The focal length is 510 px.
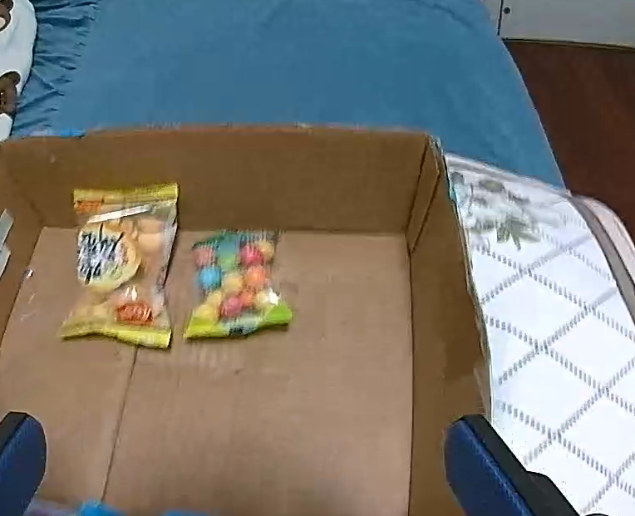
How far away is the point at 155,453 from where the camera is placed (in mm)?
310

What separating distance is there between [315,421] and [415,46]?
959 millimetres

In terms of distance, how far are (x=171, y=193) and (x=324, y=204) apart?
0.11 m

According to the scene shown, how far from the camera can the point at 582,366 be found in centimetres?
33.8

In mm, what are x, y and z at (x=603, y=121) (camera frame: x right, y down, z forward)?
(967, -450, 1484)

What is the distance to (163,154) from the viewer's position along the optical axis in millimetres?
350

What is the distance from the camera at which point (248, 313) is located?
0.35 m

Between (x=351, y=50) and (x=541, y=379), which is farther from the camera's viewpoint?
(x=351, y=50)

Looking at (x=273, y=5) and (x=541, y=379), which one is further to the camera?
(x=273, y=5)

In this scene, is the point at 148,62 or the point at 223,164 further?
the point at 148,62

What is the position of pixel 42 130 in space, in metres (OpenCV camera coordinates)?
(-0.621, -0.302, 1.036)

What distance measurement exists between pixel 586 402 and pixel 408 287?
16.0cm

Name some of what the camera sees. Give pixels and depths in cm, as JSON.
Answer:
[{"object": "quilted mat", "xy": [563, 342], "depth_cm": 34.9}, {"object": "yellow snack bag", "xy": [123, 263], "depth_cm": 34.5}, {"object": "open cardboard box", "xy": [447, 292], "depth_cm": 30.0}]

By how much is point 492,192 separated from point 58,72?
114.2cm

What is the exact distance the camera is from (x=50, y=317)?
0.36 m

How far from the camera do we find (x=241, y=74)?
3.452ft

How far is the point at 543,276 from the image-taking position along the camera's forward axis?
385 mm

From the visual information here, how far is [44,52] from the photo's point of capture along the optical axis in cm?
119.6
